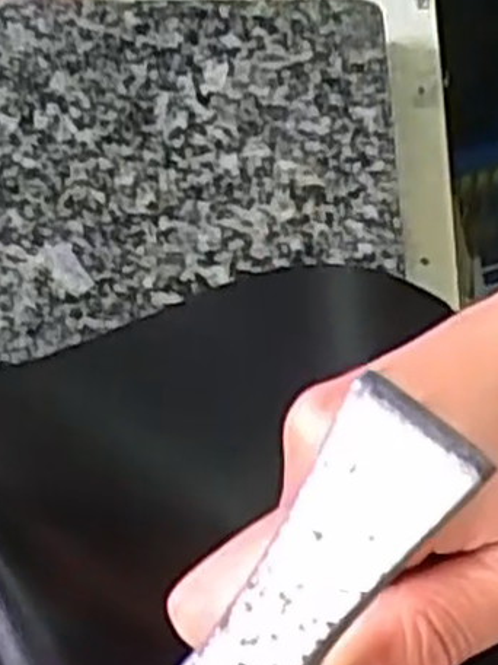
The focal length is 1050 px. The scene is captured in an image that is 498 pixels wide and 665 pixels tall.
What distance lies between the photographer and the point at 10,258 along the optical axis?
1.072ft

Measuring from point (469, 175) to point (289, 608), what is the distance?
0.953 m

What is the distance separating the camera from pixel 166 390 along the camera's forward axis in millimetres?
286

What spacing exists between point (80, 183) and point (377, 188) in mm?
94

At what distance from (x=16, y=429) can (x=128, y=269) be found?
0.267 ft

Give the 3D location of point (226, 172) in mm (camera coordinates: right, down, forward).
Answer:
(-8, -50, 348)

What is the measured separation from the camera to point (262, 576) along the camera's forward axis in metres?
0.156

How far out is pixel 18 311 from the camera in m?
0.315

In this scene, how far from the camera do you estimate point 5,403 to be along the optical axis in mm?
263

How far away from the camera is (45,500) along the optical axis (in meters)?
0.249

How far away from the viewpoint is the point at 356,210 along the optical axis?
0.340 meters

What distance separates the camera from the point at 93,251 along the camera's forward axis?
32.9cm

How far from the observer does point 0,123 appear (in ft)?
1.185

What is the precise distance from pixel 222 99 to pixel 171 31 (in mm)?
38

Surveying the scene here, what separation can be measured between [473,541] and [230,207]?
0.163m

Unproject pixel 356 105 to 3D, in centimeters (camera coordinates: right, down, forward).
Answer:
(3.5, -7.3, 36.8)

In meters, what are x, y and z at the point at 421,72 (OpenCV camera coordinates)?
(0.061, -0.092, 0.407)
